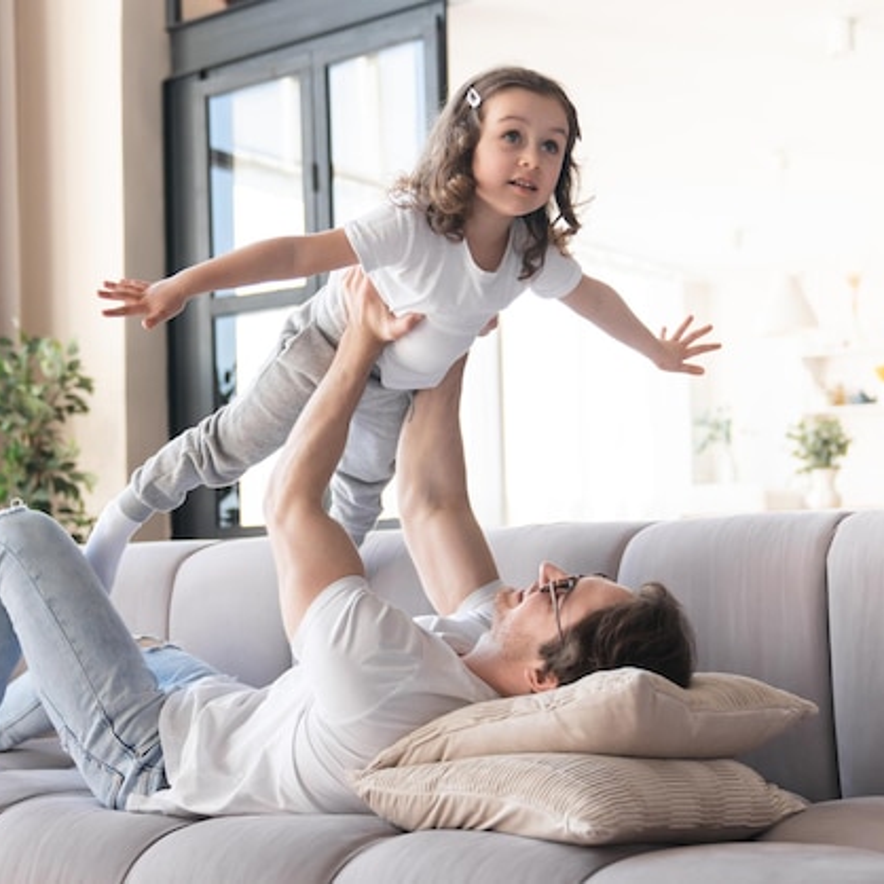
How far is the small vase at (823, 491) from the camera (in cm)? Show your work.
Endpoints: (823, 467), (823, 510)
Real span: about 22.1 cm
Span in the image = 510 - 467 = 43 px
Focal length: about 1560 px
Distance = focal length * real span / span in the image = 1560 * 22.1 / 43 = 801.8 cm
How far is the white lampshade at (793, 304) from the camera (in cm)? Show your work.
Endpoints: (789, 273), (789, 334)
Real span: about 28.3 cm
Span in the image = 334 - 273 = 61 px
Distance = focal length * real span / span in the image = 1560 * 28.3 / 61 = 723.7 cm
